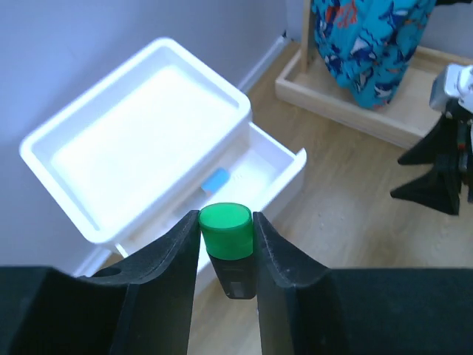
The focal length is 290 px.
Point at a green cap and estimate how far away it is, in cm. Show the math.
Position in the image: (225, 222)
Edges: (224, 202), (228, 259)
Size in pixels = sqrt((228 - 224)^2 + (259 - 202)^2) = 57 px
True size ≈ 2.8 cm
Depth = focal length * true size / size in pixels = 290 * 2.8 / 57 = 14.2 cm
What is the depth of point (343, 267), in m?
0.516
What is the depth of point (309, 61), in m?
0.705
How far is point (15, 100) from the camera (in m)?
0.364
